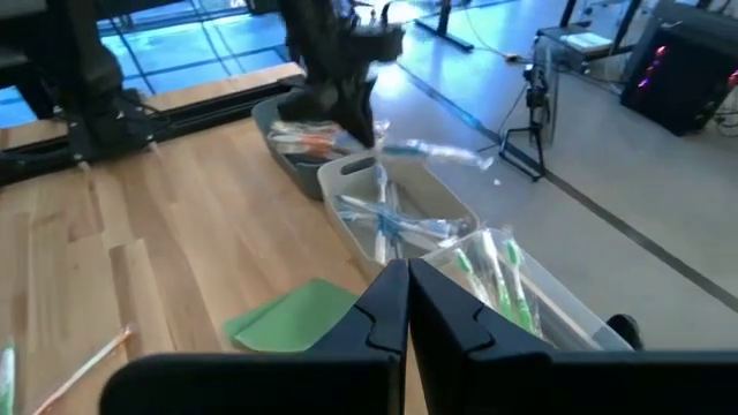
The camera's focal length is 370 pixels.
**How far away does the spot at pixel (x=441, y=83) sit from the point where this was shot?**
Approximately 2.66 metres.

**Let me know whether the spot at pixel (x=256, y=77) is farther from the camera than 0.65 metres. Reply YES or NO.**
YES.

**Of the spot at pixel (x=490, y=125) and the spot at pixel (x=521, y=59), which has the smaller depth?**
The spot at pixel (x=490, y=125).

**Looking from the camera, how much further away is the spot at pixel (x=660, y=225) than the spot at pixel (x=170, y=228)?**
Approximately 1.24 metres.

